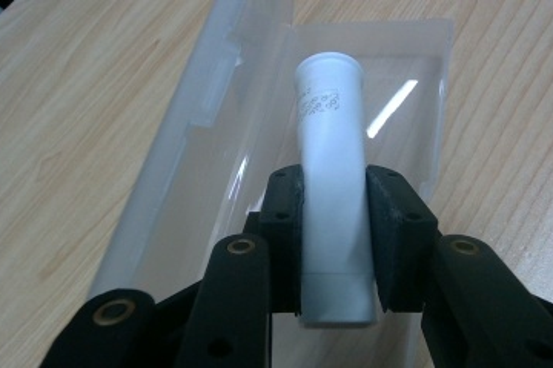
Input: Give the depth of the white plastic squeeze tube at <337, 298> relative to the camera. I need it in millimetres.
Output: roughly 88 millimetres
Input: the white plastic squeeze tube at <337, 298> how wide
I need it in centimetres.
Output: roughly 1.8 centimetres
